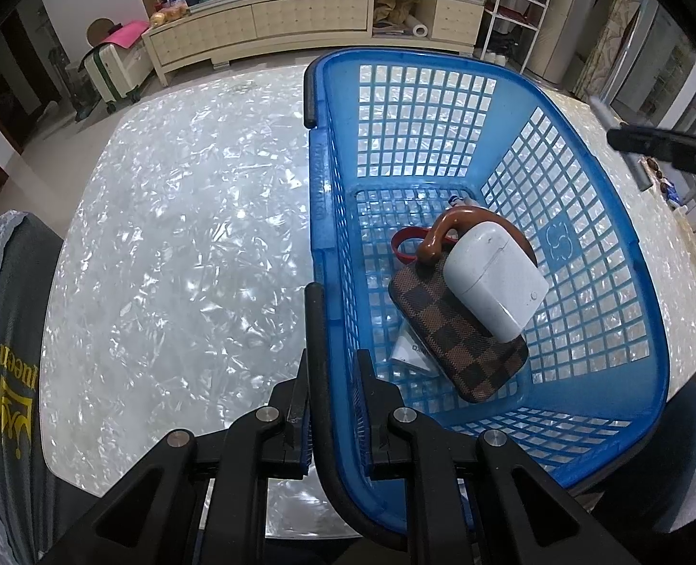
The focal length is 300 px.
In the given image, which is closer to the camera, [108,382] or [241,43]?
[108,382]

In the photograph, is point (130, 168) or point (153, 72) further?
point (153, 72)

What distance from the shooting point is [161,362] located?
0.213 meters

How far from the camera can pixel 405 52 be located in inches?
6.29

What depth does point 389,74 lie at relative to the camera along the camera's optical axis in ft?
0.572

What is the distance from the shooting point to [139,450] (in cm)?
18.0

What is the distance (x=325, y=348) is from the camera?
89mm

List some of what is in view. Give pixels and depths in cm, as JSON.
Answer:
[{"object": "blue basket", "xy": [586, 215], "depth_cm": 14.8}, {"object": "pearly white table", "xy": [164, 234], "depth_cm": 25.9}]

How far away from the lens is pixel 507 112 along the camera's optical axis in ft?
0.628

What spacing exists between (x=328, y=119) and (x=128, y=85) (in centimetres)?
182.6

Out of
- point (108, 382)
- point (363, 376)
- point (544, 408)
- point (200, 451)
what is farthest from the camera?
point (108, 382)

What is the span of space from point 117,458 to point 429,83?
1.396ft

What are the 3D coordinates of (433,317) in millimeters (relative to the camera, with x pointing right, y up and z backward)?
(56, -23, -185)

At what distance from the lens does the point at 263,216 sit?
0.875ft

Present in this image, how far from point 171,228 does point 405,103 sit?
0.253m

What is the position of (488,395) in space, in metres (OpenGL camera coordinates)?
(0.094, -0.076, -0.170)

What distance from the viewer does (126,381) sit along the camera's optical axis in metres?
0.203

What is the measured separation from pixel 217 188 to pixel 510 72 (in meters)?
0.303
